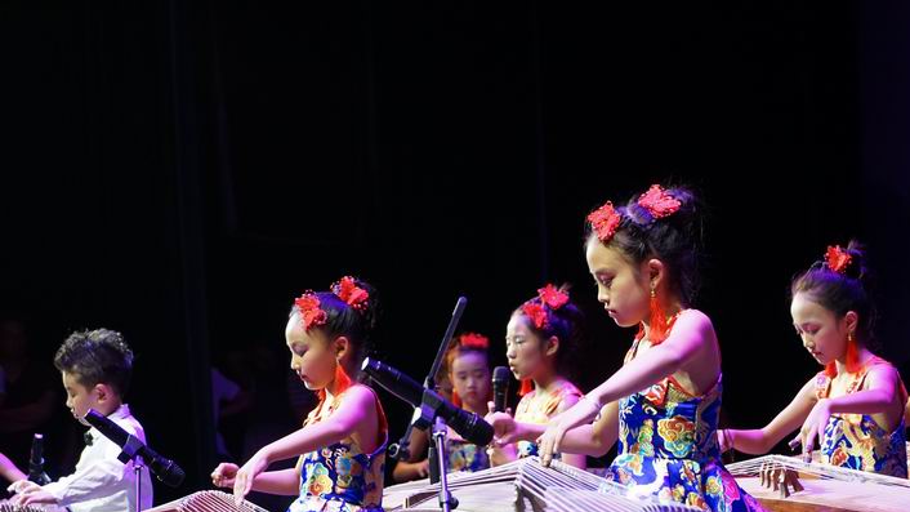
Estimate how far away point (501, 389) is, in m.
9.891
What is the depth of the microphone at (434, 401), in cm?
543.0
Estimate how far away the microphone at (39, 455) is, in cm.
1086.7
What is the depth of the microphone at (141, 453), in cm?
741.4
